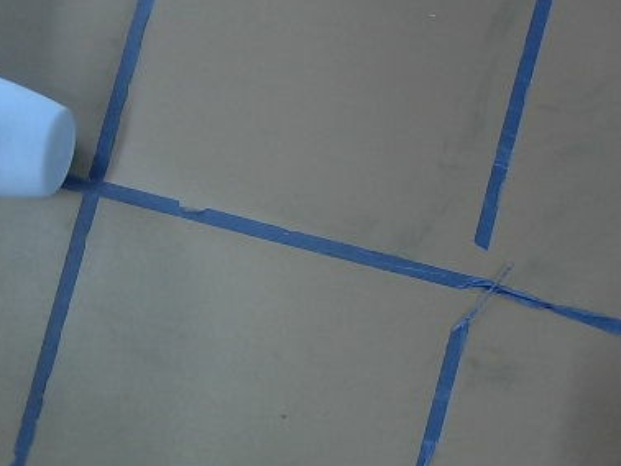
From where the picture was taken, the surface at <4, 156> is about 44.0 cm away.
From where the picture was taken, the surface at <482, 18> is about 47.3 cm away.
From where the picture was taken, the surface at <76, 386> is about 49.8 cm away.
